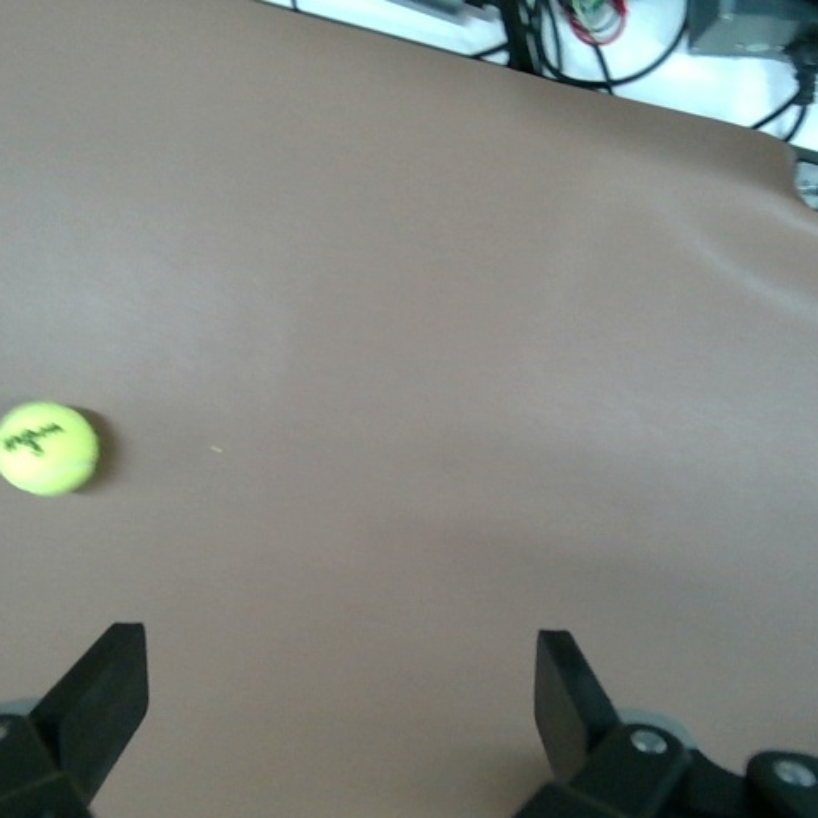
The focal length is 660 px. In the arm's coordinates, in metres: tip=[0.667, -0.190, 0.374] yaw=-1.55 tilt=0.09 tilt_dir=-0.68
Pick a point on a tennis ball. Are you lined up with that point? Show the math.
Tennis ball: at (43, 442)
Where the gripper would land: (344, 485)
Offset right in the picture ≈ -0.213 m
Offset up in the picture ≈ 0.044 m
Picture right, in the arm's axes = (cos(yaw), sin(yaw)) = (cos(-1.55), sin(-1.55)) = (0.021, -1.000)
Picture up, in the arm's axes = (-sin(yaw), cos(yaw)) = (1.000, 0.021)
Move = offset right · picture right + offset up · picture up = -0.213 · (0.021, -1.000) + 0.044 · (1.000, 0.021) = (0.040, 0.214) m
New position = tip + move = (0.667, -0.190) + (0.040, 0.214) = (0.707, 0.024) m
Length of the move = √(0.040² + 0.214²) = 0.218 m
Lined up (within 0.02 m)? 0.218 ≥ 0.02, so no
